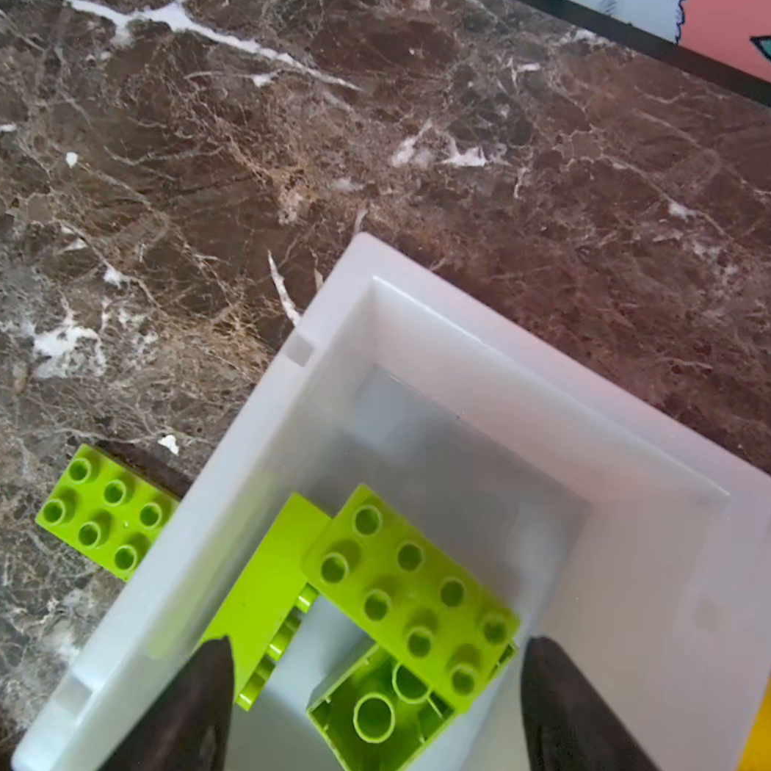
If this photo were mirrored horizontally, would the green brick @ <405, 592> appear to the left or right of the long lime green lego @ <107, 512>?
Left.
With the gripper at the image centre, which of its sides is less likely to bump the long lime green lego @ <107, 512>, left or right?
Right.
